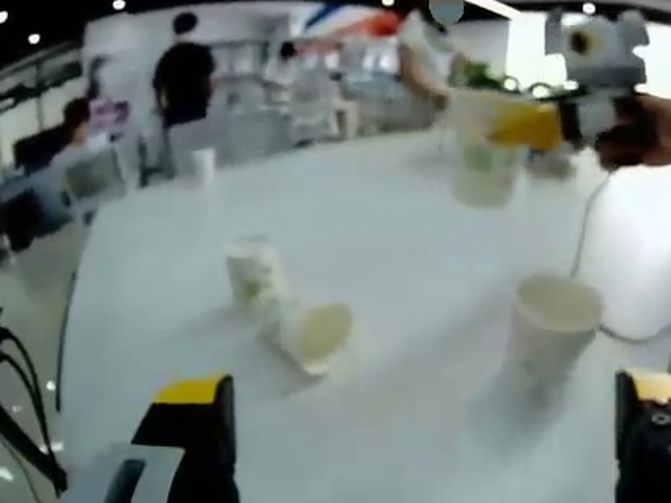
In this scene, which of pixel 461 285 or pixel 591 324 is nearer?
pixel 591 324

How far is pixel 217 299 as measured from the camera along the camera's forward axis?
0.412 m

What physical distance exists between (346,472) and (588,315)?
0.212 m

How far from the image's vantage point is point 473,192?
0.226m

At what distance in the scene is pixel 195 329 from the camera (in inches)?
14.32

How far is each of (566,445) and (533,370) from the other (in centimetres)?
7.5

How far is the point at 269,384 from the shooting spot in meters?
0.289

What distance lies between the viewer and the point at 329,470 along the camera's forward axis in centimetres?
21.0

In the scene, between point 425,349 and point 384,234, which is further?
point 384,234

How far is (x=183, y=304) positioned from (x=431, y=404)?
326mm

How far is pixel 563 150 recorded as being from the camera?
0.727 m

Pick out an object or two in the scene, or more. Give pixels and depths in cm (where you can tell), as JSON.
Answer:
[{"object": "white table", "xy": [398, 462], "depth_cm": 20.9}, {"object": "upright paper cup", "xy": [555, 323]}, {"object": "black stand", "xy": [2, 400]}]

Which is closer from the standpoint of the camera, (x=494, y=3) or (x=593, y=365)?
(x=593, y=365)

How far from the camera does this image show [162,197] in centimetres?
83.8

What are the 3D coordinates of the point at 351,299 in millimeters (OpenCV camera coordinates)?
(18, 56, 391)

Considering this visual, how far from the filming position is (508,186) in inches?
8.65

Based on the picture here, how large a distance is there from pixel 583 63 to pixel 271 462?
41.1 centimetres

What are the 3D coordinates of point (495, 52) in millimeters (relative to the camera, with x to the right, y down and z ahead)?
(2676, -3586, 4696)
